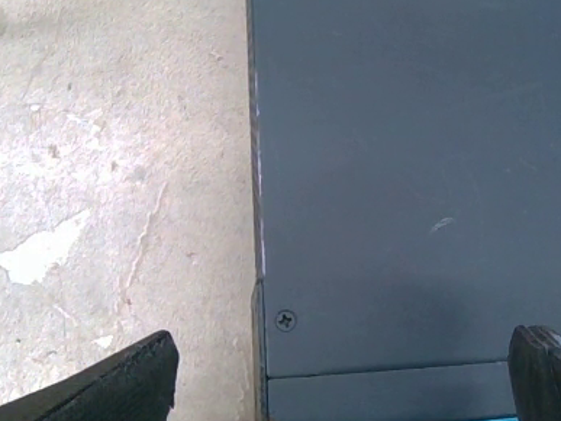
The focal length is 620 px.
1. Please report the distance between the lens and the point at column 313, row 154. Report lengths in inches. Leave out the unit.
7.0
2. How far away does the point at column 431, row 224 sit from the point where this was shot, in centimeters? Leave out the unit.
17.4
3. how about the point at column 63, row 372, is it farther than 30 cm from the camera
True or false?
False
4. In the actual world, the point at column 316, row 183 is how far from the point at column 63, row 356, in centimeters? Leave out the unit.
9.5
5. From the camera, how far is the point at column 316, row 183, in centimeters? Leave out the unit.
17.5
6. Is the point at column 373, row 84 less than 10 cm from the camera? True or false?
False
